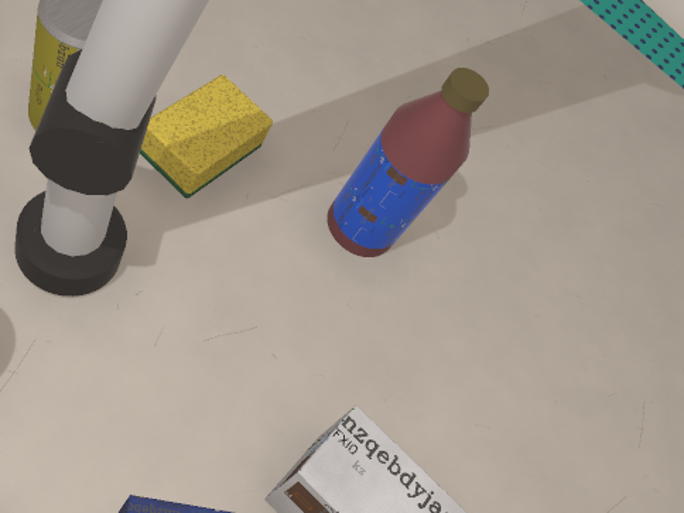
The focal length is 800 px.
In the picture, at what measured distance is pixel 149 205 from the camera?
2.073 ft

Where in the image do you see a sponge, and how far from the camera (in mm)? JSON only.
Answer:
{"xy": [204, 134], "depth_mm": 641}

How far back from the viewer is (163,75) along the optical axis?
409 millimetres

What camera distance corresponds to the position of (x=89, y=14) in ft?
1.792

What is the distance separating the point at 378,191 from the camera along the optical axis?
62.2cm

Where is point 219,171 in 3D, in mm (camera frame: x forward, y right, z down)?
(662, -103, -71)

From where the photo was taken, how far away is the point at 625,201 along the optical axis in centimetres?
85.7

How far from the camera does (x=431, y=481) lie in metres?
0.529

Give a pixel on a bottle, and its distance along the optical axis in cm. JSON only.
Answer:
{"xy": [407, 166], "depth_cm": 58.9}

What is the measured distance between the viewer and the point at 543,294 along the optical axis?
747mm

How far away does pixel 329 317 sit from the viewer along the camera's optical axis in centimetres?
64.6
